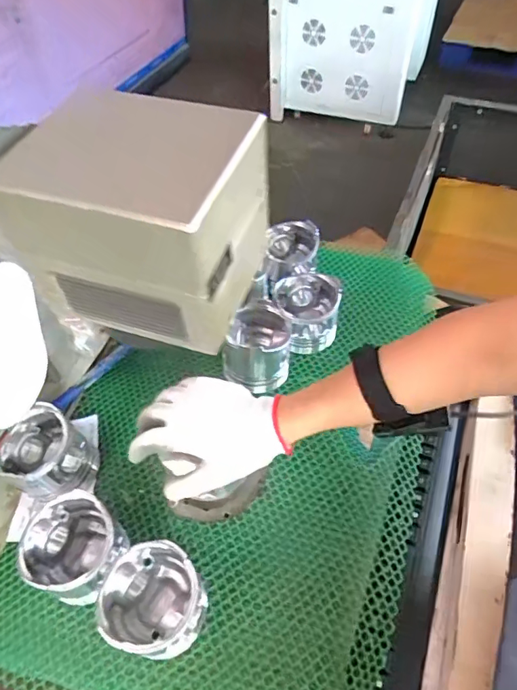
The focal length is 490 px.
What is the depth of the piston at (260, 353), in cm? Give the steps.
Opposite edges: (259, 299), (259, 395)
True span ≈ 12.8 cm
Span in the image = 395 - 299 = 96 px
Depth = focal length * true span / span in the image = 490 * 12.8 / 96 = 65.3 cm
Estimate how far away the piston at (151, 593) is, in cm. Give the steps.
Opposite edges: (153, 540), (153, 660)
True span ≈ 11.5 cm
Span in the image = 660 - 540 = 120 px
Depth = focal length * true span / span in the image = 490 * 11.5 / 120 = 47.0 cm
